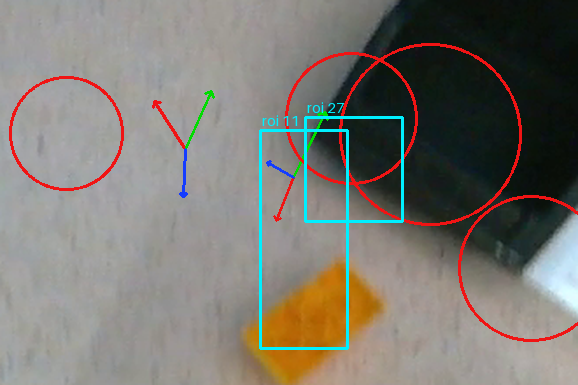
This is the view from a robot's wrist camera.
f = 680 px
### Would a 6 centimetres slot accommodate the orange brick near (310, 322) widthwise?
yep

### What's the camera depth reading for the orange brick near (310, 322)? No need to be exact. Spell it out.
thirty centimetres

